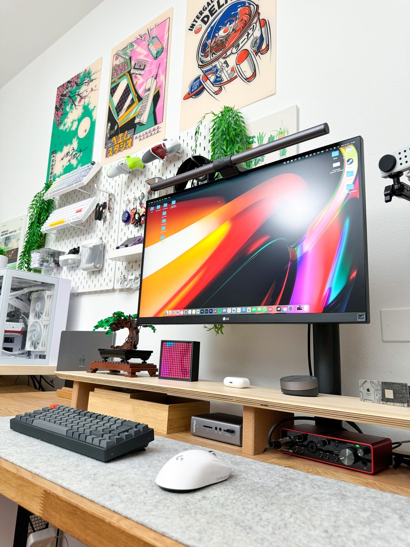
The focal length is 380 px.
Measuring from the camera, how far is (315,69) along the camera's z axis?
1.30m

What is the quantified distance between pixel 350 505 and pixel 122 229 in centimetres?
158

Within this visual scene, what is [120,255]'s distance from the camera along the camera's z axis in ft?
5.53

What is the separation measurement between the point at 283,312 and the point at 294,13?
1.15 metres

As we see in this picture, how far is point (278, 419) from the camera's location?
0.86 meters

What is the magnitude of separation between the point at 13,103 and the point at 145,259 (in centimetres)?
271

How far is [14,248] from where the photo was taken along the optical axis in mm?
2678

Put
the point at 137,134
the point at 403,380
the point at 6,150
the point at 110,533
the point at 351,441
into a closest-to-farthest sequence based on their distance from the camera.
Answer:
the point at 110,533 < the point at 351,441 < the point at 403,380 < the point at 137,134 < the point at 6,150

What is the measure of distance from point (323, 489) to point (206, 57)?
67.1 inches

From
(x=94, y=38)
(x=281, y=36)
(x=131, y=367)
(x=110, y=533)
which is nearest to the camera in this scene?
(x=110, y=533)

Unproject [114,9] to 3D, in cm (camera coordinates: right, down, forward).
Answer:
(-55, -160, 233)

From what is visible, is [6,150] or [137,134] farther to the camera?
[6,150]

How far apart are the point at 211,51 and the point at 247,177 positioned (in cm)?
89

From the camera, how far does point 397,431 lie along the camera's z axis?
947mm

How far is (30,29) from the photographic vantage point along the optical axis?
8.99 feet

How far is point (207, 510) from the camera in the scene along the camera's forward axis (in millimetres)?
476

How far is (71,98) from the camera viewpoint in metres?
2.54

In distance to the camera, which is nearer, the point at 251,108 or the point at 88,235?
the point at 251,108

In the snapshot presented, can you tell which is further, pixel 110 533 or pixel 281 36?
pixel 281 36

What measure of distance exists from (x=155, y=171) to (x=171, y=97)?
371 mm

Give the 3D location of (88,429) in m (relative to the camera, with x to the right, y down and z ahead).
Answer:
(-0.23, 0.31, 0.75)

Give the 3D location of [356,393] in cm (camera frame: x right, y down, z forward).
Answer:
(40, 31, 101)

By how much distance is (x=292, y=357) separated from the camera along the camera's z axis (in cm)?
117
